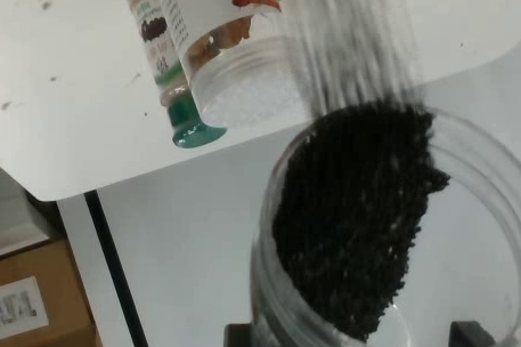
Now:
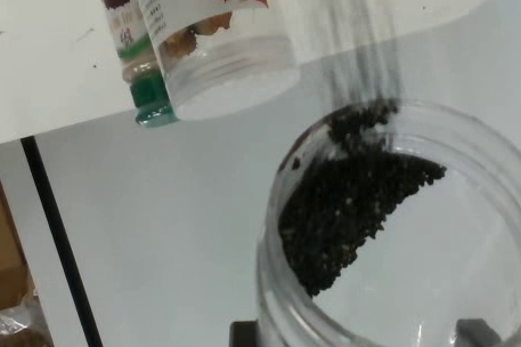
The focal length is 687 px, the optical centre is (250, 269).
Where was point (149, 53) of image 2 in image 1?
[182, 75]
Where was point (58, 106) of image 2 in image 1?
[115, 157]
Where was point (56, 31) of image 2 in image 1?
[105, 77]
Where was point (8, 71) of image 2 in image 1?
[65, 120]
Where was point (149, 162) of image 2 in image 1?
[207, 218]
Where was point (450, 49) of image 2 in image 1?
[499, 91]
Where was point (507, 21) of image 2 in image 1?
out of view
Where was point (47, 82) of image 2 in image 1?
[102, 132]
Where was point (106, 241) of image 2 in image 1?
[168, 296]
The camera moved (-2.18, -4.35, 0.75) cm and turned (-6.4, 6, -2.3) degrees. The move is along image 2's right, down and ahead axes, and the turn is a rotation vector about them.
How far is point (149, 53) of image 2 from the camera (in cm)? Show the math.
Match in image 1: (182, 75)
Lens distortion: small
Corrected for the turn = (182, 75) rotated by (6.4, -6, 2.3) degrees = (114, -19)
Shift in y = -19 - 53 = -72 px
Pixels from centre = -19 - 269 = -288 px
Depth = (focal length * move down - pixels from centre * move ahead) / shift = (687 * (-4.35) - (-288) * 0.75) / (-72) = (-2988.45 - (-216)) / (-72) = -2772.45 / (-72) = 38.5 cm
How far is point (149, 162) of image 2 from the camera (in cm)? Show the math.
Match in image 1: (207, 218)
Lens distortion: small
Corrected for the turn = (207, 218) rotated by (6.4, -6, 2.3) degrees = (136, 135)
Shift in y = 135 - 162 = -27 px
Pixels from centre = 135 - 269 = -134 px
Depth = (focal length * move down - pixels from centre * move ahead) / shift = (687 * (-4.35) - (-134) * 0.75) / (-27) = (-2988.45 - (-100.5)) / (-27) = -2887.95 / (-27) = 107.0 cm
